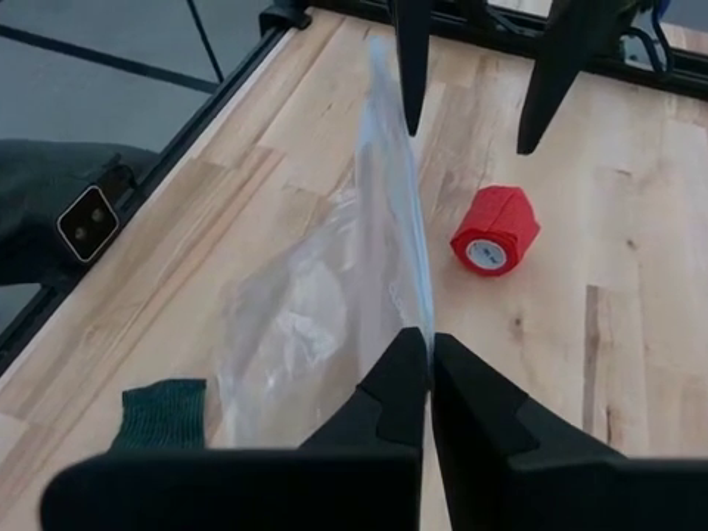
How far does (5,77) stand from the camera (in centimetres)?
182.6

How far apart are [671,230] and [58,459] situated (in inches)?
19.43

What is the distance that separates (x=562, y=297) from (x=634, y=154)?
0.215m

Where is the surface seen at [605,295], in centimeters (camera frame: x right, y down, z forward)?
(20.0, 2.4, 36.5)

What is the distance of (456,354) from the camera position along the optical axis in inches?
3.51

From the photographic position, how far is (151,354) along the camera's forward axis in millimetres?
322

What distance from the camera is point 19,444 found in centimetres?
28.6

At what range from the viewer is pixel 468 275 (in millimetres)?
371

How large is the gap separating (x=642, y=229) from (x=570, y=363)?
16.7 centimetres

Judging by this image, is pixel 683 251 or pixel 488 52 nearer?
pixel 683 251

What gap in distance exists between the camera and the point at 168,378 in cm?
31.3

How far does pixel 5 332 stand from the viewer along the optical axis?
32.7 cm

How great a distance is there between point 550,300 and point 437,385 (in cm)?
30.3

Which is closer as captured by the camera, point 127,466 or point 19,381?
point 127,466

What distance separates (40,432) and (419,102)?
0.287 m

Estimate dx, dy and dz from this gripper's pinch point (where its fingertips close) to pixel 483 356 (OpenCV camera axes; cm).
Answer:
(7.4, 4.5, 22.2)

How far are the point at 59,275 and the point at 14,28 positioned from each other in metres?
2.255

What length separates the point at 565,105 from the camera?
0.513m

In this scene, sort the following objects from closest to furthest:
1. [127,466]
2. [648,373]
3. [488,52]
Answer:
[127,466]
[648,373]
[488,52]

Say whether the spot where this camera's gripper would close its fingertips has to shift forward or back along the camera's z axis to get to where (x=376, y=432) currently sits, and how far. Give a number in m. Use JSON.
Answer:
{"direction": "back", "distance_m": 0.047}

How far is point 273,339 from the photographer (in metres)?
0.327

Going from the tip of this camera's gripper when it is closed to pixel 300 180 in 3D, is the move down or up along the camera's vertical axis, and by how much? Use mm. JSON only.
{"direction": "up", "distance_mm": 94}

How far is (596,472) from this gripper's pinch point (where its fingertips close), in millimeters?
69

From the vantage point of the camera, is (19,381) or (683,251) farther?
(683,251)

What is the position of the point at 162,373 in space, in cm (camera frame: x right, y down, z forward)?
(-12.2, 7.0, 31.4)

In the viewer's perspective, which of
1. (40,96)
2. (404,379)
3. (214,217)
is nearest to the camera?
(404,379)

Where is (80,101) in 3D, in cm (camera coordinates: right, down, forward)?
(-97.7, -59.0, 176.8)
